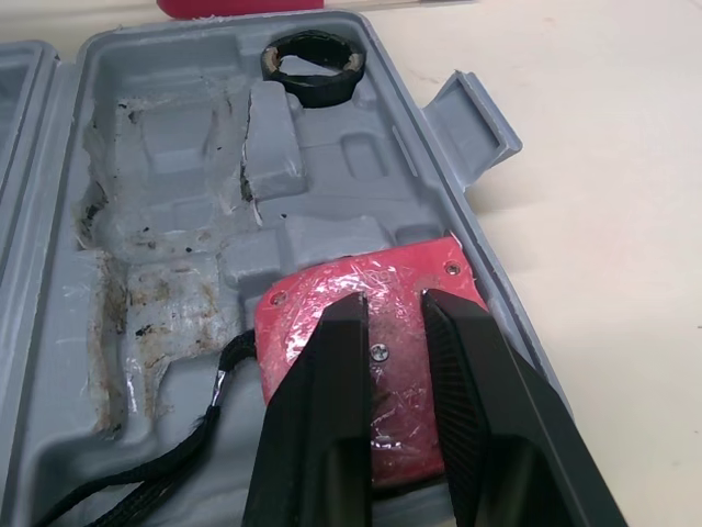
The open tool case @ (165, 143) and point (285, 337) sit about 125 mm from each other.
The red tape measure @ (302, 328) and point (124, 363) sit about 52 mm from each other.
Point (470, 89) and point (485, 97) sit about 6 mm from each other.
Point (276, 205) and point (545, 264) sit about 103 mm from each other.
